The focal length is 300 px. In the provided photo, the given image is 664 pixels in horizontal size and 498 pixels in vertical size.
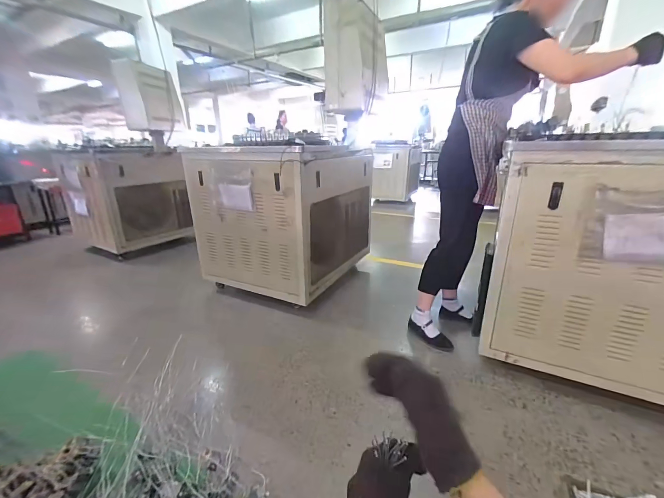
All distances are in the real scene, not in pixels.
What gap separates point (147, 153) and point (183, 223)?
2.229 ft

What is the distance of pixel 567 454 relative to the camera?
91.7cm

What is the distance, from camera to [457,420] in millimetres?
341

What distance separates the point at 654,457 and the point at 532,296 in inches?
21.77

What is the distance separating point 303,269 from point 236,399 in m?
0.68

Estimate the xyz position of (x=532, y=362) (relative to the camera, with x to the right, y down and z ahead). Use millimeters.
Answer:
(747, 425, 1121)

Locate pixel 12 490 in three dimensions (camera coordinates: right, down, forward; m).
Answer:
(-0.877, 0.661, 0.819)

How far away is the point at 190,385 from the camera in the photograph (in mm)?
1177

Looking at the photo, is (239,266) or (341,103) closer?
(341,103)

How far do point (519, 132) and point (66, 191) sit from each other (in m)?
2.77

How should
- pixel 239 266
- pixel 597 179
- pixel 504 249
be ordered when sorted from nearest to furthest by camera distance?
pixel 597 179 < pixel 504 249 < pixel 239 266

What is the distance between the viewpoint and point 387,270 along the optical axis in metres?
2.92

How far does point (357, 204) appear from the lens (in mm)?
2000

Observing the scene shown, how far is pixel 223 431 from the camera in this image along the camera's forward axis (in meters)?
1.01

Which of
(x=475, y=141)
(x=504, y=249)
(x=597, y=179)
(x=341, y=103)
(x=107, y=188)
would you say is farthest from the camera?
(x=107, y=188)

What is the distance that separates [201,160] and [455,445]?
162.5 cm

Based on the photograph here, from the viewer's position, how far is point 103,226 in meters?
2.29

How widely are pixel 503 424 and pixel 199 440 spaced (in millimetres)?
1017

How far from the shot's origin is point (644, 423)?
104.1 centimetres

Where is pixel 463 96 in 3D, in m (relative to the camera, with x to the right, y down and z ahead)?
(0.536, -0.623, 1.225)

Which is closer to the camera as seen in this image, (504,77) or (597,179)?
(597,179)

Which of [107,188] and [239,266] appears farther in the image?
[107,188]

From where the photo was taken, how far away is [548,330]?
1.07m
